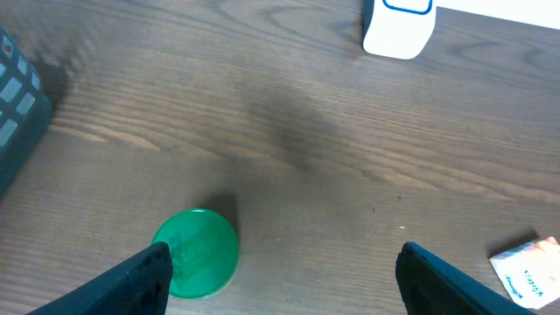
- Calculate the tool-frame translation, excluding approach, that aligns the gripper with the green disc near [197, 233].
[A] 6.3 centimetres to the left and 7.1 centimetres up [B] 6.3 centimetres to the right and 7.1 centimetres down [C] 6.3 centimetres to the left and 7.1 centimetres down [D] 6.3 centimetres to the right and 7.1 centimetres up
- [C]
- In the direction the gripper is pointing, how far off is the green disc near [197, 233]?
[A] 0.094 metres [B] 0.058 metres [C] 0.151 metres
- [A]
